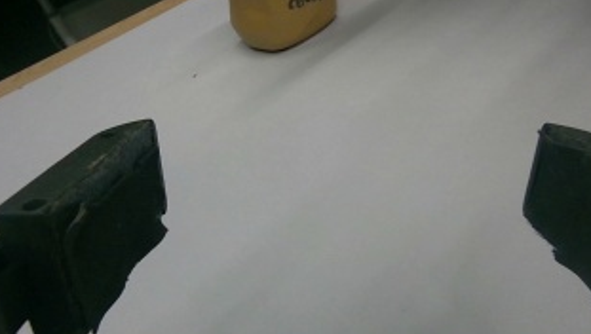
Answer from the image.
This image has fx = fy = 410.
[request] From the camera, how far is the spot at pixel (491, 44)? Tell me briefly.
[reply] Estimated at 255 mm.
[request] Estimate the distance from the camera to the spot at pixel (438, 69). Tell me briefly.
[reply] Depth: 249 mm.
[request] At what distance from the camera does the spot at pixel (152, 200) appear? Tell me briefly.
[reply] About 92 mm.
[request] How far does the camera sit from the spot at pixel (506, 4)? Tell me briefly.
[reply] About 286 mm from the camera.
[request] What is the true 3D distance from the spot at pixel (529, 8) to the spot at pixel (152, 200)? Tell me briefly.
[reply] Somewhere around 291 mm.
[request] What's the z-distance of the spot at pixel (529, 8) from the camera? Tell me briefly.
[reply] About 275 mm.
